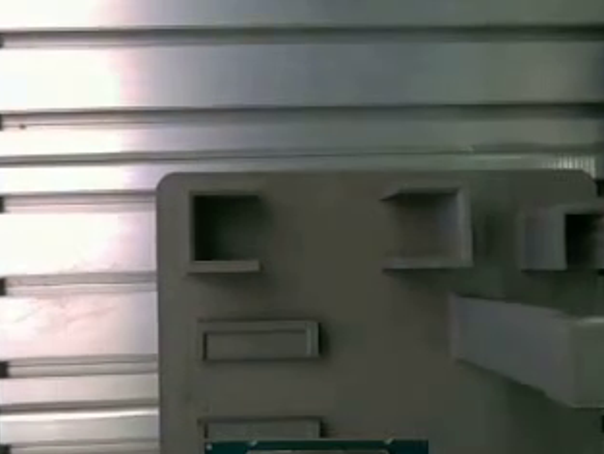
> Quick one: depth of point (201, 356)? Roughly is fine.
roughly 352mm
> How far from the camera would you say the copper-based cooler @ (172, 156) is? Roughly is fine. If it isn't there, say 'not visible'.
not visible
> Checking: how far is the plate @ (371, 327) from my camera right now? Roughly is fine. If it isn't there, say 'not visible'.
roughly 374mm
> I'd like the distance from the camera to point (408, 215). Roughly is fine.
roughly 378mm
